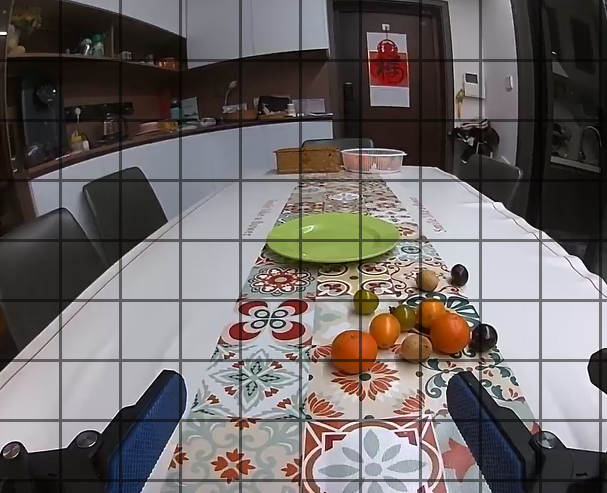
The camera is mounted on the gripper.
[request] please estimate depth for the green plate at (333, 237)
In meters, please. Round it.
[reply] Approximately 0.6m.
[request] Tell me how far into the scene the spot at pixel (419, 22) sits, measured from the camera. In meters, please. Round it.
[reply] Its depth is about 2.1m.
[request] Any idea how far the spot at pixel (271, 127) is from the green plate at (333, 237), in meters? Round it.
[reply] Straight line: 1.8m.
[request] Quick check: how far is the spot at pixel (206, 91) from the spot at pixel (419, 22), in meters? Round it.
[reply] It comes to 1.9m.
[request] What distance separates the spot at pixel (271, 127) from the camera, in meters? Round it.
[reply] Roughly 2.1m from the viewpoint.
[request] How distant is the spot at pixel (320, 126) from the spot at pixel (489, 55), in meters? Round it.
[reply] Around 1.5m, point to point.
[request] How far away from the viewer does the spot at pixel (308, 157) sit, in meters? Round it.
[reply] 1.2m or so.
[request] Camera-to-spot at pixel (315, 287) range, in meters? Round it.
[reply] The camera is 0.4m from the spot at pixel (315, 287).
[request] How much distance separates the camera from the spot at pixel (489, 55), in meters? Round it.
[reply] Somewhere near 1.8m.
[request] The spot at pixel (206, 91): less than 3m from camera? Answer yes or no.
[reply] yes
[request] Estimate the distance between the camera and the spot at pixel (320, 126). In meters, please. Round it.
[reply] Roughly 2.1m from the viewpoint.
